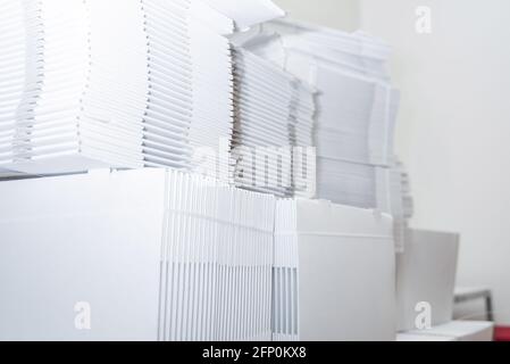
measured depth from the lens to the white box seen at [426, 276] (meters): 2.71
